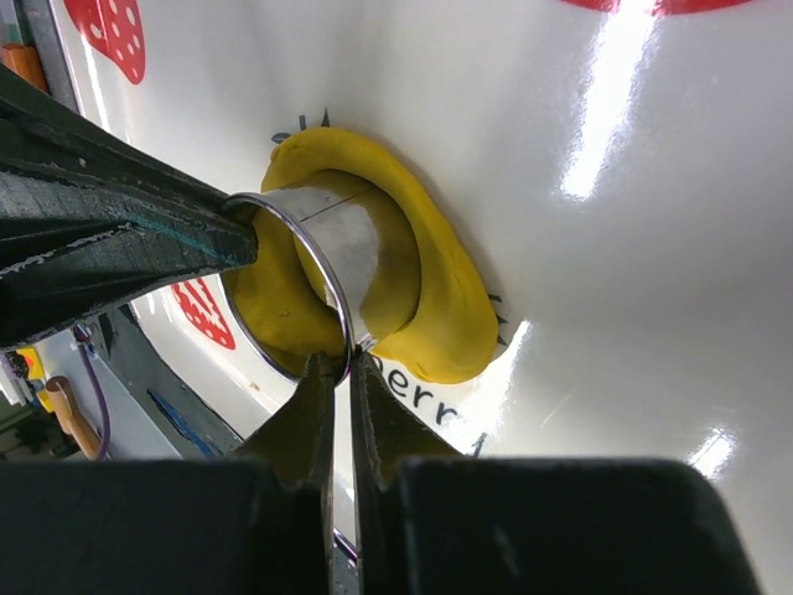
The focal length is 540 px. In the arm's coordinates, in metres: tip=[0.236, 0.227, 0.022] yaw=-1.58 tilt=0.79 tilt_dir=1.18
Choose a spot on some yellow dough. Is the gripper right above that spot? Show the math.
Yellow dough: pixel (441, 346)
Going straight down, the gripper lands at: (385, 334)
Offset right in the image ≈ 0.020 m
Offset up in the image ≈ 0.008 m, after correcting for the viewing angle (in raw pixels, the point is below the landing spot)
Image right, in the arm's axes = (cos(yaw), sin(yaw)) = (cos(-1.58), sin(-1.58)) = (-0.009, -1.000)
Image up, in the arm's axes = (-sin(yaw), cos(yaw)) = (1.000, -0.009)
Move = offset right × image right + offset up × image up = 0.020 × (-0.009, -1.000) + 0.008 × (1.000, -0.009) = (0.008, -0.020) m
Goal = tip + move = (0.236, 0.227) + (0.008, -0.020) = (0.244, 0.207) m
Distance to move = √(0.008² + (-0.020)²) = 0.022 m
Lined up (within 0.02 m)? 0.022 ≥ 0.02, so no
